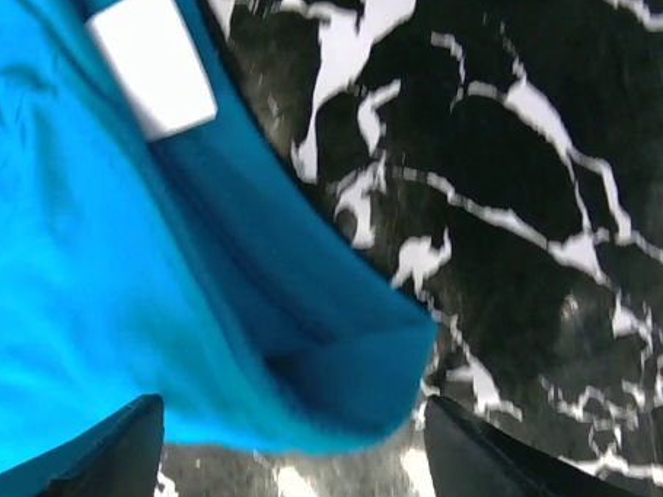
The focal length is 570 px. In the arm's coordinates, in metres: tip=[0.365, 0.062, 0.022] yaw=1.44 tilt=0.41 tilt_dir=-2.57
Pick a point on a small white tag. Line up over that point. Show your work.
Small white tag: pixel (142, 38)
Spot straight below the gripper: (292, 410)
Offset right in the picture ≈ -0.032 m
Offset up in the picture ≈ 0.087 m
Picture right, in the arm's axes = (cos(yaw), sin(yaw)) = (cos(1.44), sin(1.44)) = (0.130, 0.991)
Picture up, in the arm's axes = (-sin(yaw), cos(yaw)) = (-0.991, 0.130)
Move = offset right * picture right + offset up * picture up = -0.032 * (0.130, 0.991) + 0.087 * (-0.991, 0.130) = (-0.090, -0.020) m
New position = tip + move = (0.365, 0.062) + (-0.090, -0.020) = (0.275, 0.042) m
Length of the move = sqrt((-0.090)^2 + (-0.020)^2) = 0.092 m
Lined up to begin with (within 0.02 m)? 0.092 >= 0.02, so no
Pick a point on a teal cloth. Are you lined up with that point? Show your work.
Teal cloth: pixel (41, 267)
Spot straight below the gripper: (292, 410)
Offset right in the picture ≈ -0.073 m
Offset up in the picture ≈ 0.030 m
Picture right, in the arm's axes = (cos(yaw), sin(yaw)) = (cos(1.44), sin(1.44)) = (0.130, 0.991)
Picture up, in the arm's axes = (-sin(yaw), cos(yaw)) = (-0.991, 0.130)
Move = offset right * picture right + offset up * picture up = -0.073 * (0.130, 0.991) + 0.030 * (-0.991, 0.130) = (-0.039, -0.068) m
New position = tip + move = (0.365, 0.062) + (-0.039, -0.068) = (0.326, -0.006) m
Length of the move = sqrt((-0.039)^2 + (-0.068)^2) = 0.078 m
Lined up (within 0.02 m)? 0.078 >= 0.02, so no
